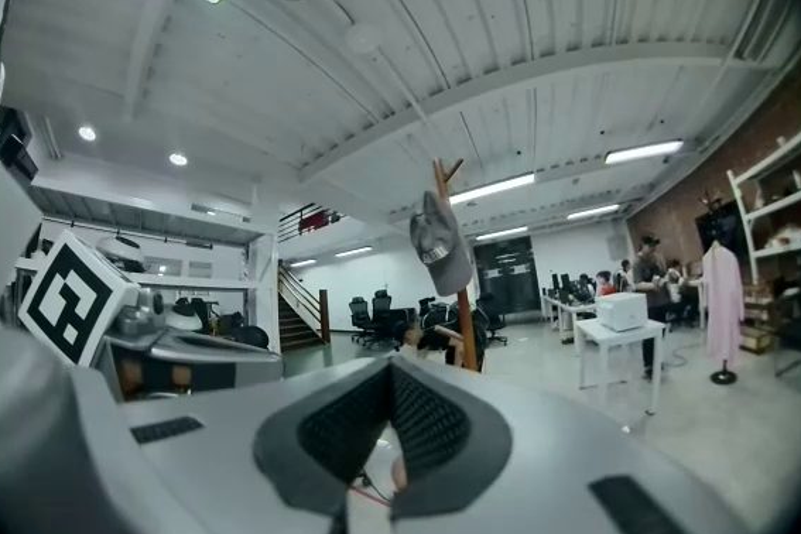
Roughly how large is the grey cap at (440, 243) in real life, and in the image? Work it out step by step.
Physical span ≈ 23.3 cm
Edge pixels: (422, 208), (463, 288)
Apparent span = sqrt((463 - 422)^2 + (288 - 208)^2) = 90 px
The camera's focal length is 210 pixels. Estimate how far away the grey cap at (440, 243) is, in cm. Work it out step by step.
Depth = focal length * physical span / apparent span = 210 * 23.3 / 90 = 54.4 cm
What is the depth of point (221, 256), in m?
5.555
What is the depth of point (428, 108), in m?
1.539
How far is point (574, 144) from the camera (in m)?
2.074
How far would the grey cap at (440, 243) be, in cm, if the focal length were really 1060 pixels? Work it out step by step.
Depth = focal length * physical span / apparent span = 1060 * 23.3 / 90 = 274.4 cm
